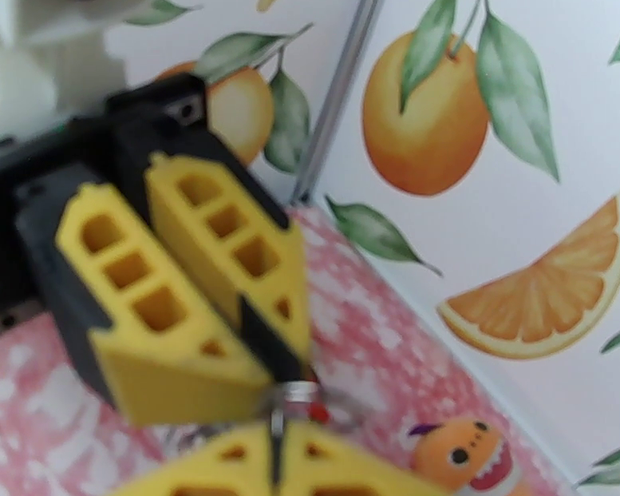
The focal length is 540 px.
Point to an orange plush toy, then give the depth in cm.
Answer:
[479,474], 50.7 cm

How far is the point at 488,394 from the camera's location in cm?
74.2

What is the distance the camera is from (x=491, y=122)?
2.394 feet

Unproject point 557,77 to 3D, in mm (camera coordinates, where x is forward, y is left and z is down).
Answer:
(632, -337, -220)

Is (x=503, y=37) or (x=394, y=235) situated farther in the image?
(x=394, y=235)

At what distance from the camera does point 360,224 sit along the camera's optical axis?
3.213 ft

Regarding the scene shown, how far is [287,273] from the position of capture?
124mm

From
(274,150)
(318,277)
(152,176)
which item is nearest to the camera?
(152,176)

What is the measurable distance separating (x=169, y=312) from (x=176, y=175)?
0.036 meters

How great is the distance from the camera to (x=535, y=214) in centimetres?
69.0

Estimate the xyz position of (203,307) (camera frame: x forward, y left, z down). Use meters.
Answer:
(0.112, 0.022, 0.013)

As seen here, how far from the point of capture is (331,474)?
71mm

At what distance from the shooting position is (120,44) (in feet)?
2.310

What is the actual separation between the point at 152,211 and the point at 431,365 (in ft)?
2.242

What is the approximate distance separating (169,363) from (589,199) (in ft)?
2.136

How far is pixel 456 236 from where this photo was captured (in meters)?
0.804

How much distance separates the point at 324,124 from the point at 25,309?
2.928 ft

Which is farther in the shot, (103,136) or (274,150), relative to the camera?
(274,150)
